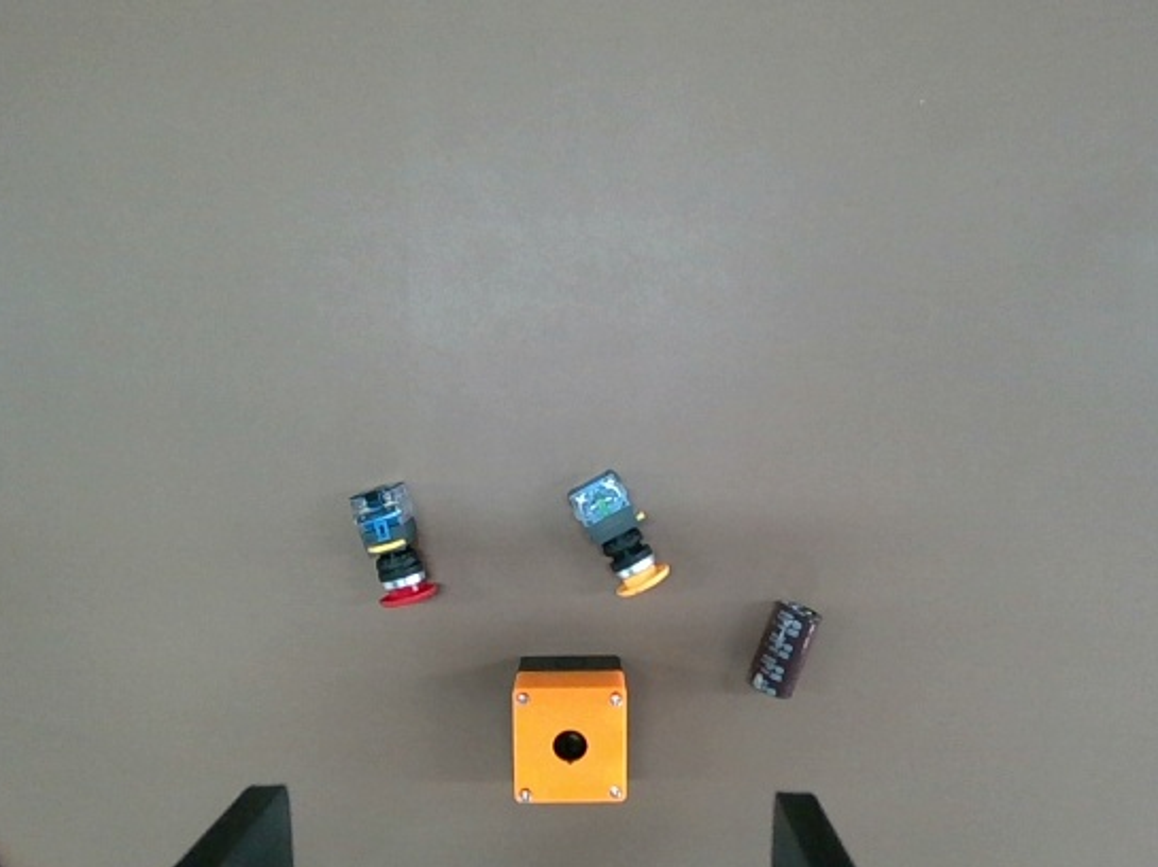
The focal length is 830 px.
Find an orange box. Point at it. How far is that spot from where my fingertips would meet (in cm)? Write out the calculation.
Where the fingertips would meet: at (539, 812), depth ≈ 16.4 cm
Orange box: at (568, 695), depth ≈ 52.0 cm
Forward = object depth - fingertip depth = 52.0 - 16.4 = 35.6 cm
Right of the fingertips ≈ -0.5 cm
Down from the fingertips ≈ 5.6 cm
Straight-line distance = √(forward² + right² + down²) = √(35.6² + (-0.5)² + 5.6²) = 36.0 cm
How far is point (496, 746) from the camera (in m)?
0.588
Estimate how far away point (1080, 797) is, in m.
0.605
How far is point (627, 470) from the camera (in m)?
0.556
